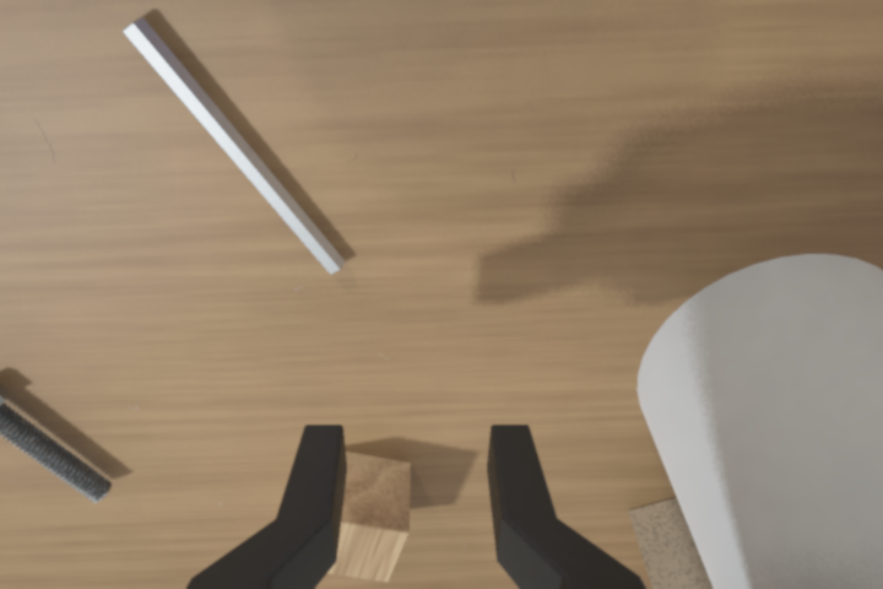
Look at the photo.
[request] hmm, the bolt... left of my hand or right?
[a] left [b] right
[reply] a
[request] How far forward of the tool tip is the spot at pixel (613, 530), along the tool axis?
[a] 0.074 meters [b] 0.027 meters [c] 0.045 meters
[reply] c
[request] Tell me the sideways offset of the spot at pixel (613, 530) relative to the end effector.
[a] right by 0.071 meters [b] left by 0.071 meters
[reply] a
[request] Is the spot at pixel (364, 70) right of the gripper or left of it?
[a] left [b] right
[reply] a
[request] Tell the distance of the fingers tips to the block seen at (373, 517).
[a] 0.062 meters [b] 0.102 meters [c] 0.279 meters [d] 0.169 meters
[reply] a
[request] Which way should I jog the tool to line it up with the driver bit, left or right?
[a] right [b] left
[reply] b
